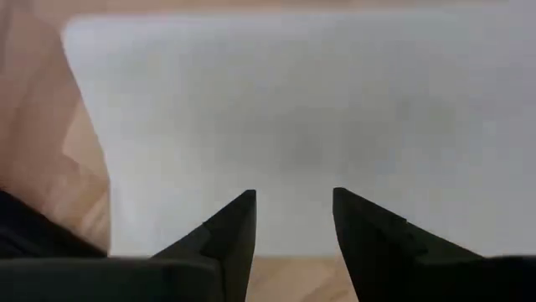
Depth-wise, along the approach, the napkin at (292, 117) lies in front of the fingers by 1.4 inches.
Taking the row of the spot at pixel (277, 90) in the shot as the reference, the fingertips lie below it.
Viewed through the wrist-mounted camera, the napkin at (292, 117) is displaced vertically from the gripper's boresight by 1.0 inches up.
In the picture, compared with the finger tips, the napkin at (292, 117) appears higher.
